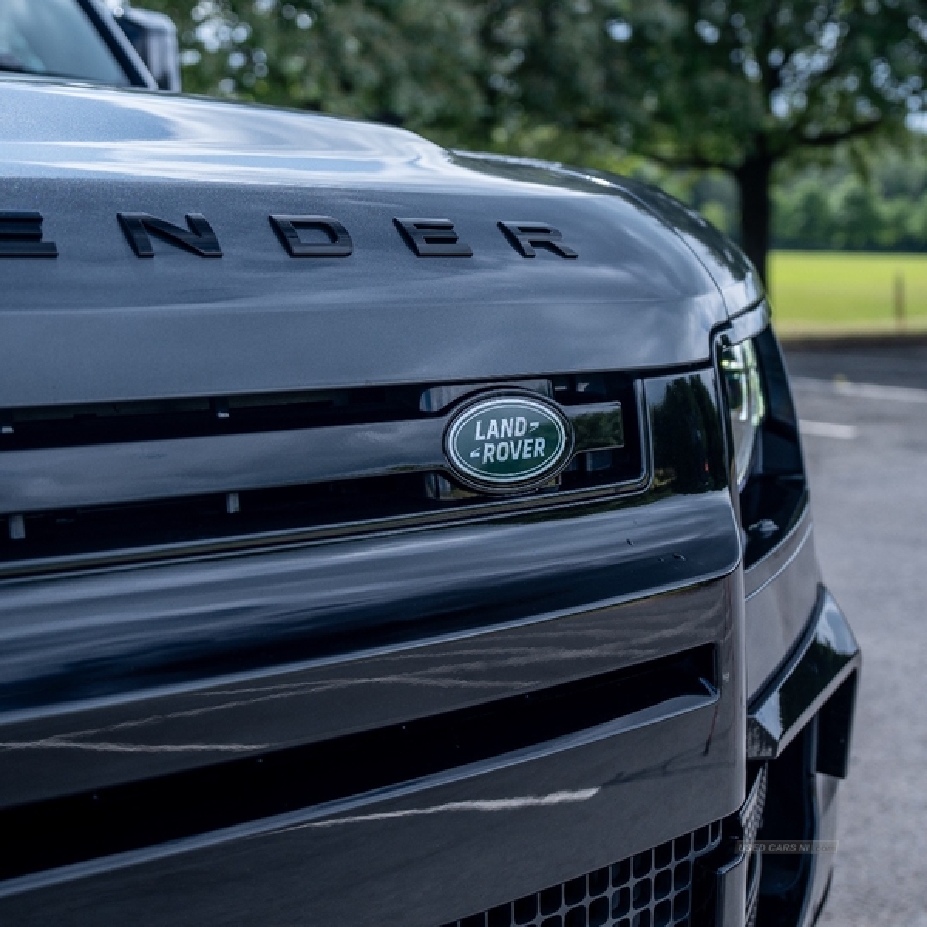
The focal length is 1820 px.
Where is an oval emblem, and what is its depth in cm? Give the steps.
Location: (509, 444)
Endpoints: (445, 448), (572, 438)
Apparent size = sqrt((572 - 445)^2 + (448 - 438)^2) = 127 px
Physical size: about 8.7 cm
Distance from the camera = focal length * physical size / apparent size = 1820 * 8.7 / 127 = 124.7 cm
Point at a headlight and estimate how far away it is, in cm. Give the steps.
Location: (743, 402)
Endpoints: (742, 342), (742, 484)
Apparent size = 484 - 342 = 142 px
Physical size: about 11.7 cm
Distance from the camera = focal length * physical size / apparent size = 1820 * 11.7 / 142 = 150.0 cm
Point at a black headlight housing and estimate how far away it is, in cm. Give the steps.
Location: (762, 438)
Endpoints: (753, 314), (771, 549)
Apparent size = sqrt((771 - 753)^2 + (549 - 314)^2) = 236 px
Physical size: about 20.0 cm
Distance from the camera = focal length * physical size / apparent size = 1820 * 20.0 / 236 = 154.2 cm
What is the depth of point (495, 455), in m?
1.242
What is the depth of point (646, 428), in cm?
131.8
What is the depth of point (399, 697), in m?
1.185
